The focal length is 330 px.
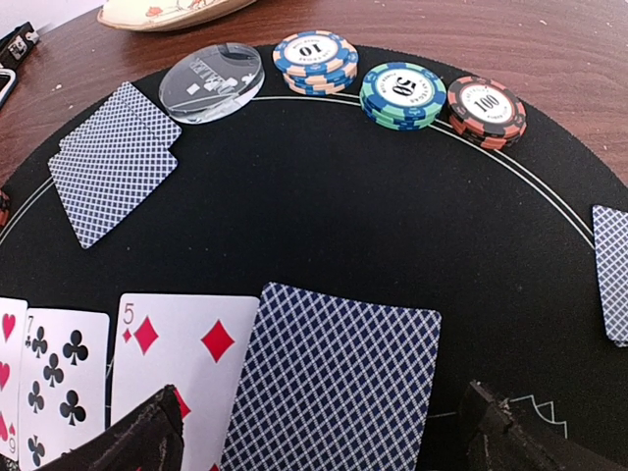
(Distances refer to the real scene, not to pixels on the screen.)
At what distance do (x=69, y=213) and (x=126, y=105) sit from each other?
74 mm

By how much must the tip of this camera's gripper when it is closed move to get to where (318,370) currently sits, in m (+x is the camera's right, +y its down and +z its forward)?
(-0.002, -0.010, 0.009)

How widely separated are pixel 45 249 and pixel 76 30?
1.013 feet

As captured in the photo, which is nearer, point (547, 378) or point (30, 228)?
point (547, 378)

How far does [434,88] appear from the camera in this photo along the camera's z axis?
0.141m

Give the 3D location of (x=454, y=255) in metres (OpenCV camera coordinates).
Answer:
(0.050, 0.008, 0.117)

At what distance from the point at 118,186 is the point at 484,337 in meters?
0.173

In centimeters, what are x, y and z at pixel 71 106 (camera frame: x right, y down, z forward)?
(-18.7, -9.5, 19.1)

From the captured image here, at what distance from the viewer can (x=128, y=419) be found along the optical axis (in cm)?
6.7

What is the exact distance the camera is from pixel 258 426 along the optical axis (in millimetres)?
95

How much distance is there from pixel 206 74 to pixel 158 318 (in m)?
0.130

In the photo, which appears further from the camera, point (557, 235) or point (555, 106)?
point (555, 106)

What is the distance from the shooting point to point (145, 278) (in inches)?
4.85

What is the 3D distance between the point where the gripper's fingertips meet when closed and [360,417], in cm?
1.2

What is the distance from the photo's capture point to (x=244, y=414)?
0.097 m

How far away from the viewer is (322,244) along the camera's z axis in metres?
0.123

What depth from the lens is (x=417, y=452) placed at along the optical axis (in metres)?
0.086

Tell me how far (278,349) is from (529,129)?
154mm

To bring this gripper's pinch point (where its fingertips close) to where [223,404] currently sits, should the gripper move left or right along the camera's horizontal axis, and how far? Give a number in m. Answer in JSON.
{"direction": "left", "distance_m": 0.034}

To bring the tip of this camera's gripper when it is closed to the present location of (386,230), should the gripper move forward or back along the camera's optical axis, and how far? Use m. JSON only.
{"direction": "forward", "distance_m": 0.031}

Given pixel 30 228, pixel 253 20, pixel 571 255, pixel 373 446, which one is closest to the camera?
pixel 373 446

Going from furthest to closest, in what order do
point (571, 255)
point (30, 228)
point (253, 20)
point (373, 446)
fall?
point (253, 20) → point (30, 228) → point (571, 255) → point (373, 446)

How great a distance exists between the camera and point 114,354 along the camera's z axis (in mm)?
110

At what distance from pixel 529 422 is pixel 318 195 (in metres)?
0.107

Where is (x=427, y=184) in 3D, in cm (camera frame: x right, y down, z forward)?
(4.4, -2.0, 13.0)

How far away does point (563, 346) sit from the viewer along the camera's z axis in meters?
0.097
